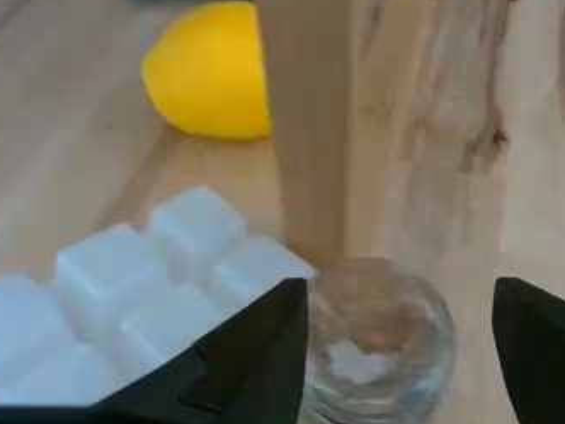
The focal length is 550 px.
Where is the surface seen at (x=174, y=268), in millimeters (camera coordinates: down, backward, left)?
(15, -155, 29)

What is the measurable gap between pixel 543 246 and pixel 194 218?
0.116 meters

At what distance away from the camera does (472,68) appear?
0.242m

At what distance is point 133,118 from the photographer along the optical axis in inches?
9.17

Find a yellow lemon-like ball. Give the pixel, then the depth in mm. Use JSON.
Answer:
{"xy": [210, 68], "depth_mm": 192}

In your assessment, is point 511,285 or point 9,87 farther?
point 9,87

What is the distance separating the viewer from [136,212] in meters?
0.199

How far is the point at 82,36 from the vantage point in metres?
0.269

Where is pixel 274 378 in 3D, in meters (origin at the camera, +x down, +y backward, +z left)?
(0.024, -0.079, 0.001)

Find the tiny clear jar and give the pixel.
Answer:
(376, 355)

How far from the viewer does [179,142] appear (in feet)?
0.730

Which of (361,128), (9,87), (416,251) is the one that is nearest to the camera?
(416,251)

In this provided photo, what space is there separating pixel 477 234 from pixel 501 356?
0.102 metres

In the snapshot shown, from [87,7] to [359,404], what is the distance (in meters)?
0.243

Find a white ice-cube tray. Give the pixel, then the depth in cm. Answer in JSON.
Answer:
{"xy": [85, 298], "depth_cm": 14.1}

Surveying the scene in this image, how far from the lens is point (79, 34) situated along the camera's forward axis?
27.0cm

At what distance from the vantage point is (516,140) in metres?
0.213

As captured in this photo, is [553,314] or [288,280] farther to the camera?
[288,280]

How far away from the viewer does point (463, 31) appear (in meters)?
0.260

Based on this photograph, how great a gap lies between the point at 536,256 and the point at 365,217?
0.196 ft
